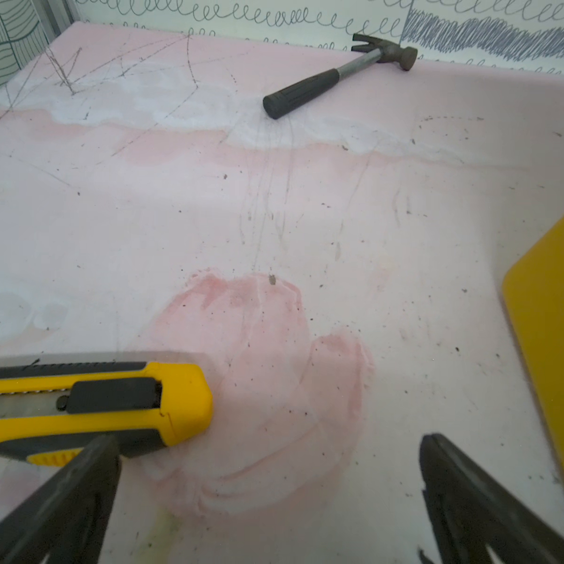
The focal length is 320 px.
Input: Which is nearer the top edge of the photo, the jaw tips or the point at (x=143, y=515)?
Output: The jaw tips are closer to the top edge than the point at (x=143, y=515).
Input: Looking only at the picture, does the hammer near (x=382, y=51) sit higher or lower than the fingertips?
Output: In the picture, the hammer near (x=382, y=51) appears higher than the fingertips.
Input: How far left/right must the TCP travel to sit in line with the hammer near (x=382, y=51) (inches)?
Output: Estimate: 4.5 inches right.
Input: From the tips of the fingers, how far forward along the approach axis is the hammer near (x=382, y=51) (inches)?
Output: 12.5 inches from the fingertips.
